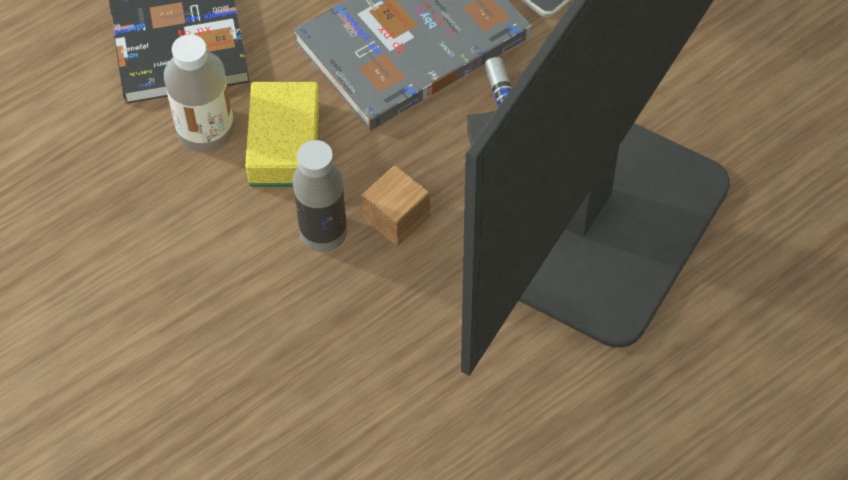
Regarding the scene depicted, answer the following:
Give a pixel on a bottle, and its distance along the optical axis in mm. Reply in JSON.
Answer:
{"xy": [198, 95], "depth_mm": 1554}

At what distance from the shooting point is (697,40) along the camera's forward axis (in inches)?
66.60

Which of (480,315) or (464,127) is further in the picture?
(464,127)

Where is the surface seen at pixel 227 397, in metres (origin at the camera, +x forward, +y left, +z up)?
(1.498, 0.171, -0.137)

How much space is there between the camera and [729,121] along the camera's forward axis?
164.2cm

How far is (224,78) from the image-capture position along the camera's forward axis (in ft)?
5.153

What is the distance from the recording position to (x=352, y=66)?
1.656 metres

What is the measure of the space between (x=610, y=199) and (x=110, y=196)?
46.4cm

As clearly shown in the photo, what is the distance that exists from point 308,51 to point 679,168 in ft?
1.238

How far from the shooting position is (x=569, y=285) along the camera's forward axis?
1.541 m

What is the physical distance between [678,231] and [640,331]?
0.362ft

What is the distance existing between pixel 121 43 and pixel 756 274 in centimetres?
64.4

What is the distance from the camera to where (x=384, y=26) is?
1.680m

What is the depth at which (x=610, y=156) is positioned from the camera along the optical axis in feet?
4.792

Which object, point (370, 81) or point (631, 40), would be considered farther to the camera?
point (370, 81)

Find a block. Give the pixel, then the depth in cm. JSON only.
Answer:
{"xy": [396, 205], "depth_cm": 154.6}

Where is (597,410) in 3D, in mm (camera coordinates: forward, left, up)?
(1489, -150, -147)

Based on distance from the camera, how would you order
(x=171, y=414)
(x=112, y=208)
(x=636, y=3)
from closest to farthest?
(x=636, y=3)
(x=171, y=414)
(x=112, y=208)

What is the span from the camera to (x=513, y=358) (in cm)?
151.5
